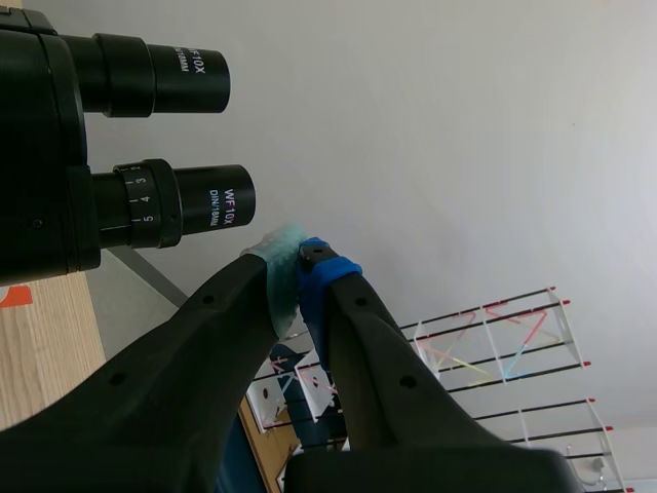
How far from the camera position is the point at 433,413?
0.06 m

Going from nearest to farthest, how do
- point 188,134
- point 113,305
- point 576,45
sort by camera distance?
point 576,45 < point 188,134 < point 113,305

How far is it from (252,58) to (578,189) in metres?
0.88

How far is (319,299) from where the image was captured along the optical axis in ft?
0.34

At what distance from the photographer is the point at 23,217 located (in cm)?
12.2

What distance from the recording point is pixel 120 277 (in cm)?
142.2

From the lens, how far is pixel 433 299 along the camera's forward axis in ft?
4.42

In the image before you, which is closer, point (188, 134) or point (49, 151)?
point (49, 151)

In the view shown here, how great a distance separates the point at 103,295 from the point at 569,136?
4.795 feet

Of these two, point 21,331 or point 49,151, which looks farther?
point 21,331

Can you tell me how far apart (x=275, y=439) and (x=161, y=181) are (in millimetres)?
1182

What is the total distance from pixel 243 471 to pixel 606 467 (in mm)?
1404

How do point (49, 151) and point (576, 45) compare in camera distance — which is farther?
point (576, 45)

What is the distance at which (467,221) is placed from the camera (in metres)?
1.13

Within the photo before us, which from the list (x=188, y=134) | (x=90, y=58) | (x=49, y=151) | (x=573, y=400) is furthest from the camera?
(x=573, y=400)

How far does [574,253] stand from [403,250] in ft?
1.62

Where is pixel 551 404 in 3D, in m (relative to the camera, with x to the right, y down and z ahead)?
(0.886, 0.653, 1.623)

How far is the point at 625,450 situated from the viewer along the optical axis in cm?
174.5

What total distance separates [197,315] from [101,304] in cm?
146.2

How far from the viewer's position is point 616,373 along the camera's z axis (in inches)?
58.92

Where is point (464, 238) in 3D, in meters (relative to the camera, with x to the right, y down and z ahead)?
(0.378, -0.017, 1.172)

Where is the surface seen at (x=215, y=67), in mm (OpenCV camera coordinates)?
(-53, -78, 176)

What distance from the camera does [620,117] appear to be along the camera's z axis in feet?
2.99
